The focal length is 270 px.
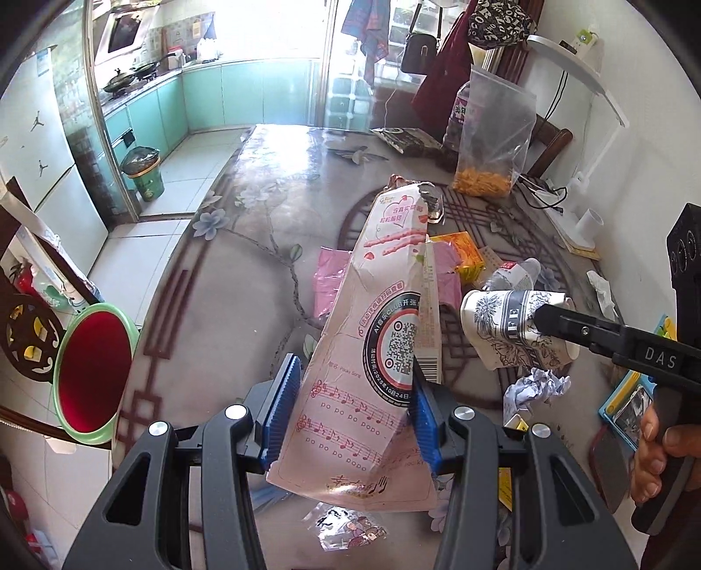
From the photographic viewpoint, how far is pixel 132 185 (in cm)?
127.0

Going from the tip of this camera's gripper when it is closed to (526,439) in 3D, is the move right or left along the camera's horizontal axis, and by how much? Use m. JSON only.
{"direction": "right", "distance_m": 0.055}

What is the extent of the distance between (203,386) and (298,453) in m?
0.20

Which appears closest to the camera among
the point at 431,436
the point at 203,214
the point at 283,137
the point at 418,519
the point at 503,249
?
the point at 431,436

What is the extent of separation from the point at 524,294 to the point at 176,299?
1.176 ft

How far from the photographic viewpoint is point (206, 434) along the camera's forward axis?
0.203 feet

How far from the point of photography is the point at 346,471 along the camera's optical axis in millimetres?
90

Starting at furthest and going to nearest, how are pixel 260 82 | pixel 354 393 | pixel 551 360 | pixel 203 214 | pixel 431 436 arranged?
pixel 260 82 → pixel 203 214 → pixel 551 360 → pixel 354 393 → pixel 431 436

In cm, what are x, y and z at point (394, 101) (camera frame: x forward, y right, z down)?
(88.8, 17.6, -79.6)

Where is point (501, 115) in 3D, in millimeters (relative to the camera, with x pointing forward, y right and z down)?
(382, 298, -355)

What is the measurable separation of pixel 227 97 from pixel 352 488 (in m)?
2.83

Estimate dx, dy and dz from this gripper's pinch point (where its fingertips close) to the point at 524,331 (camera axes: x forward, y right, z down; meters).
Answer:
(0.021, 0.115, -0.011)

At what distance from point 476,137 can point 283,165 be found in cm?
37.5

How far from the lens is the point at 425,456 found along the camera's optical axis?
7.3 centimetres

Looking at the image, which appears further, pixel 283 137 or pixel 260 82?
pixel 260 82

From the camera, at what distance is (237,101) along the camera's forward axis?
187.2 centimetres

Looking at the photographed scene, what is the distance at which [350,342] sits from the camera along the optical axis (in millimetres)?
102

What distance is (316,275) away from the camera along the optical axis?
0.29 meters

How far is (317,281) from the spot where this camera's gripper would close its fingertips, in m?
0.17

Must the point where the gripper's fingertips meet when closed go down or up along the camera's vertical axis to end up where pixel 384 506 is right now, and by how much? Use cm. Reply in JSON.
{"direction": "down", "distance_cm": 5.7}

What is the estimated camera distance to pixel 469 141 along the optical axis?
16.27 inches

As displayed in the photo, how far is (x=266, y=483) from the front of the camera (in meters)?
0.19

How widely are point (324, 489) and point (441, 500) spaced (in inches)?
7.53

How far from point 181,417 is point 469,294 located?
29.2cm

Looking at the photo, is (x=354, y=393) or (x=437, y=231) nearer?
(x=354, y=393)

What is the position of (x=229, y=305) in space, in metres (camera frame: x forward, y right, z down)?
(0.289, -0.140, 0.011)

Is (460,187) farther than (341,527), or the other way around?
(460,187)
